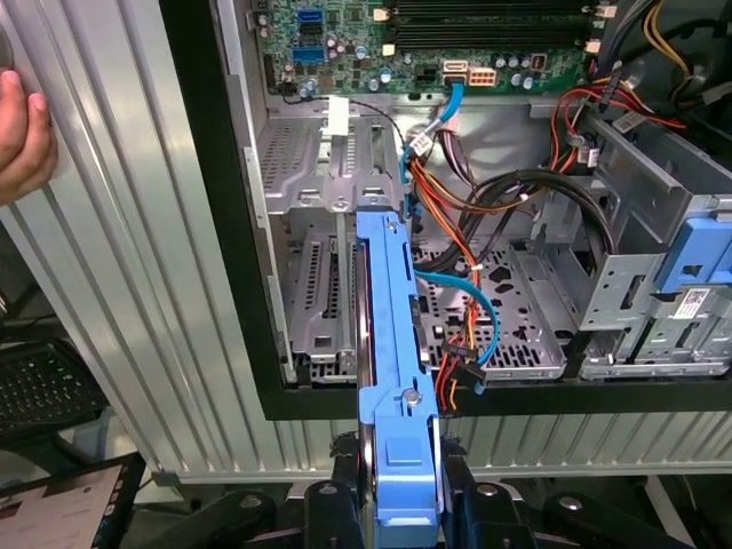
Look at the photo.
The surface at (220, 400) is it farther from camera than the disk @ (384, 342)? Yes.
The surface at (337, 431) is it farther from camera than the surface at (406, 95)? Yes.
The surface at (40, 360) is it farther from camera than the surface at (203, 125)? Yes.
